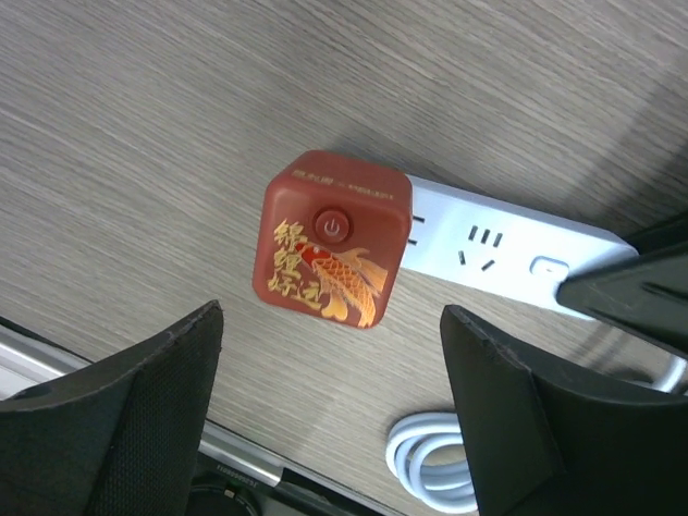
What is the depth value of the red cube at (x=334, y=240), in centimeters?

15.9 centimeters

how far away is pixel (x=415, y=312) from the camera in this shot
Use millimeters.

265 millimeters

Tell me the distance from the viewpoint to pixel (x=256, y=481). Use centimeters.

31.7 centimeters

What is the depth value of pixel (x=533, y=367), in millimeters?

89 millimeters

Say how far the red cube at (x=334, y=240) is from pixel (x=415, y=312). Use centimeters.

12.3 centimeters

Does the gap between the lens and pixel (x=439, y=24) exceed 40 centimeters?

No

